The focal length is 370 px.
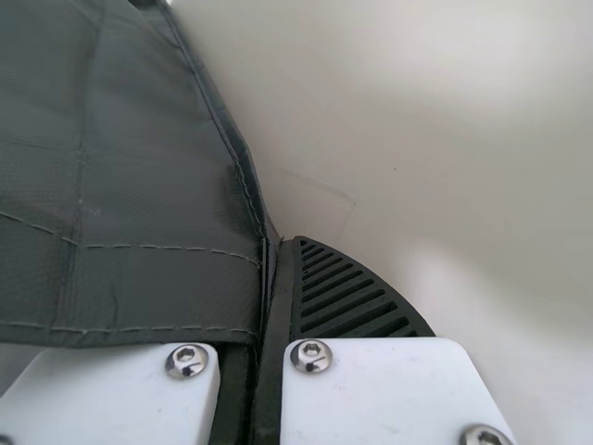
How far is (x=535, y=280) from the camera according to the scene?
4.80 inches

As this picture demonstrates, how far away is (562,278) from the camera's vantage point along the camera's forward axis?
117mm

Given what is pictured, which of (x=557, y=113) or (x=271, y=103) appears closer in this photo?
(x=557, y=113)

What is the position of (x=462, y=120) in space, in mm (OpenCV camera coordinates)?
(68, -41, 148)

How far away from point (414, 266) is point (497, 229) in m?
0.03

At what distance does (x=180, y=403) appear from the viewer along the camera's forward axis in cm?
5.9

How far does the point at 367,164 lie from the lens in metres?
0.17

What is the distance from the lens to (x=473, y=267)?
136mm

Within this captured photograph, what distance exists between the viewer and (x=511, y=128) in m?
0.14

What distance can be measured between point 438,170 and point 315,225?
0.215 feet

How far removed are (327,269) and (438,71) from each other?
0.369 feet

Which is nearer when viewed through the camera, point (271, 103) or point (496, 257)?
point (496, 257)

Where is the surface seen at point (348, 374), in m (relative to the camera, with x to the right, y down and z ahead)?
(0.009, 0.026, 0.062)

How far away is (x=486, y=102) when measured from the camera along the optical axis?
0.470 ft

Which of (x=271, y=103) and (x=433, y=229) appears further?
(x=271, y=103)

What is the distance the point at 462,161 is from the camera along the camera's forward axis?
14.5cm

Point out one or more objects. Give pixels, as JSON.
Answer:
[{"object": "bag", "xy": [157, 195]}]
